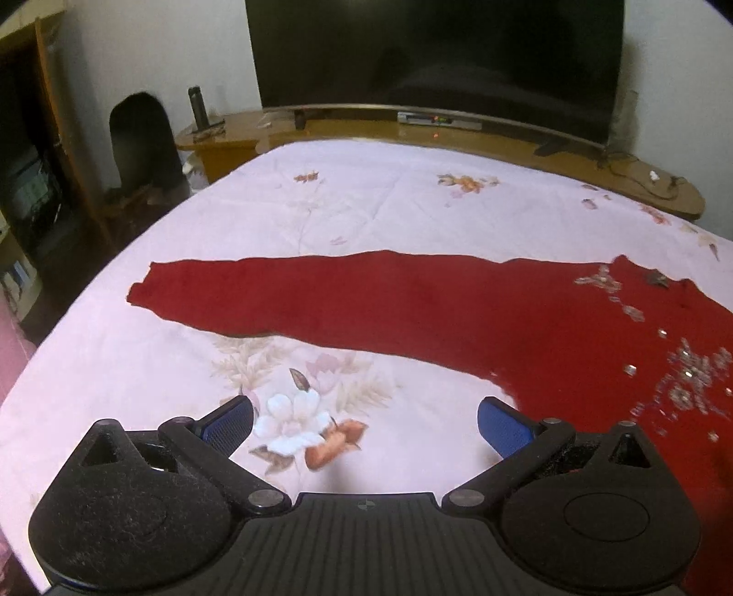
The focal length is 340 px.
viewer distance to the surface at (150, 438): 0.08 meters
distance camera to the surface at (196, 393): 0.29 meters
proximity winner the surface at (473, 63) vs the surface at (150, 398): The surface at (150, 398)
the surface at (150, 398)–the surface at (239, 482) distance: 0.30 meters
